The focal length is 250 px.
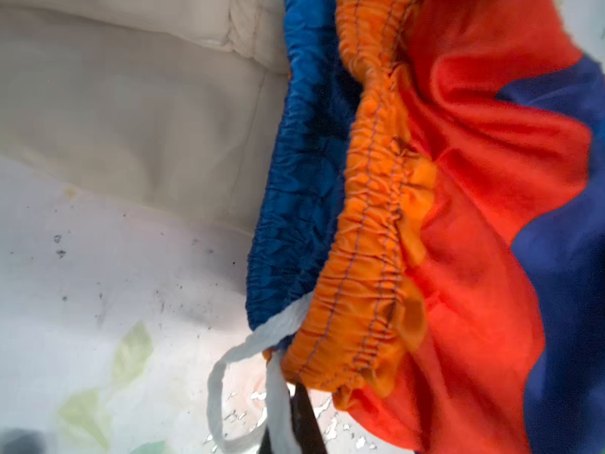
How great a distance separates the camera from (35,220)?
0.361 ft

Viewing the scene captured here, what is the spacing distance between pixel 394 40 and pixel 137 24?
10.2 centimetres

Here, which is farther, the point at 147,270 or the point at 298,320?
the point at 147,270

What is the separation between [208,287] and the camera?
0.440 feet

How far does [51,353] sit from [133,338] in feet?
0.113

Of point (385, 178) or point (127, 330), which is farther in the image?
point (127, 330)

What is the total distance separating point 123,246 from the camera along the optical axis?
12.1cm

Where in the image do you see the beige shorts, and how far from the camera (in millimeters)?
(113,117), 114 millimeters

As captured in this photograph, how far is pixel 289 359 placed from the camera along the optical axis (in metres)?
0.086

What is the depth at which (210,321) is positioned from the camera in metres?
0.134

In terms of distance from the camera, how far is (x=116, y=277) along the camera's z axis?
12.0 cm

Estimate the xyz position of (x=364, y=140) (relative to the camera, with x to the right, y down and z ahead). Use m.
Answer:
(0.019, -0.025, 0.082)

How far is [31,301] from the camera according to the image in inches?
4.25

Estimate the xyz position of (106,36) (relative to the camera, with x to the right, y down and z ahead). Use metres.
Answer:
(-0.085, -0.077, 0.112)

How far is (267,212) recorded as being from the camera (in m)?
0.112

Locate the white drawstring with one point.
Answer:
(239,354)

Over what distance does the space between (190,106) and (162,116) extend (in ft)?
0.045

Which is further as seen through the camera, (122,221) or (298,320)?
(122,221)

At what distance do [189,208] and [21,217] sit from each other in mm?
71
